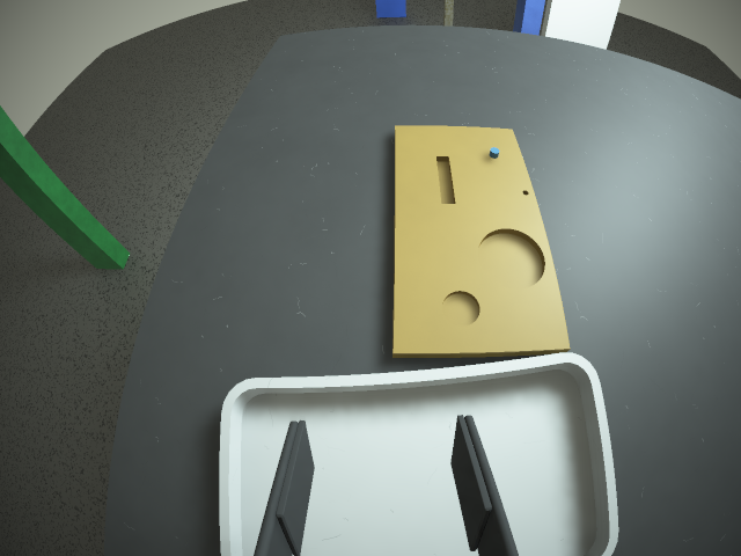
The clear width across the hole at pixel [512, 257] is 0.050 m.
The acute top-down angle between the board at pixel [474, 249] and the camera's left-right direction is 87°.
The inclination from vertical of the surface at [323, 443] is 90°.
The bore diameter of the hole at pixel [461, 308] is 0.025 m.
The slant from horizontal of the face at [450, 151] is 1°.
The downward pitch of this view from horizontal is 61°.
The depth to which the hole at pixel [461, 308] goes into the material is 0.004 m.
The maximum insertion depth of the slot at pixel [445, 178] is 0.006 m.
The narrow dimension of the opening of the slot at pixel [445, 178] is 0.011 m.
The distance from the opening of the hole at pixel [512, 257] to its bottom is 0.006 m.
